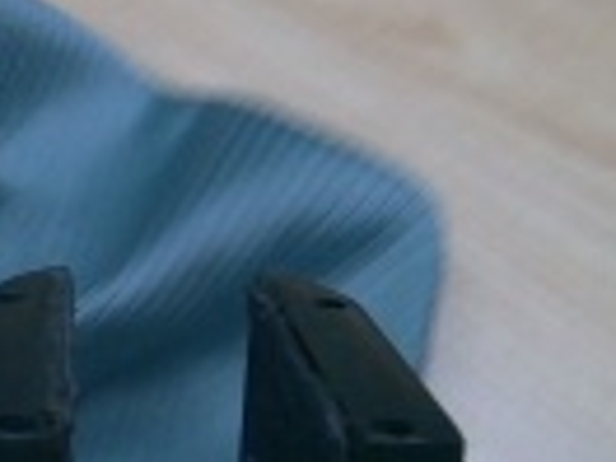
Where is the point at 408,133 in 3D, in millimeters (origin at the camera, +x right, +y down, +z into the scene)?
(18, -19, 212)

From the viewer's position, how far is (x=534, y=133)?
0.21 m

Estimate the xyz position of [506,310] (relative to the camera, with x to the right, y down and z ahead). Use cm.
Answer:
(3.4, 1.4, 19.0)

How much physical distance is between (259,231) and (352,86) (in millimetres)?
52

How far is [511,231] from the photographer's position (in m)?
0.20

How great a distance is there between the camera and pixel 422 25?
0.753ft

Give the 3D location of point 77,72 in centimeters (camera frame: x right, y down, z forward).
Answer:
(-4.6, -3.2, 20.2)

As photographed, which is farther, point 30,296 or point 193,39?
point 193,39

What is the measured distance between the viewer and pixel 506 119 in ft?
0.71

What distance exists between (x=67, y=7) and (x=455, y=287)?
10.4cm

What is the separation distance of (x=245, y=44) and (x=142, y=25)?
0.02 meters

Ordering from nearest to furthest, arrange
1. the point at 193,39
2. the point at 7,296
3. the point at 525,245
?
the point at 7,296 < the point at 525,245 < the point at 193,39

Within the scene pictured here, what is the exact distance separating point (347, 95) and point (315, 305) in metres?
0.12

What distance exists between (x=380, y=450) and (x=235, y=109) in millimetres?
120

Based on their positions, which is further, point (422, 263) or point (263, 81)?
point (263, 81)

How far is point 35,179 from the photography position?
191 mm

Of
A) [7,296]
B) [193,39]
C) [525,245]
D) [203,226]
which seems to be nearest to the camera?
[7,296]

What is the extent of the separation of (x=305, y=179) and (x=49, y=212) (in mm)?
48

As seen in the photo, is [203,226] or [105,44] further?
[105,44]

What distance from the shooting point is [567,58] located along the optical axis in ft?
0.75

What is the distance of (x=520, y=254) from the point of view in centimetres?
19.7

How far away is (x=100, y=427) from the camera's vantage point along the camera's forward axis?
0.17 m

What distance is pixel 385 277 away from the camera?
0.18 metres
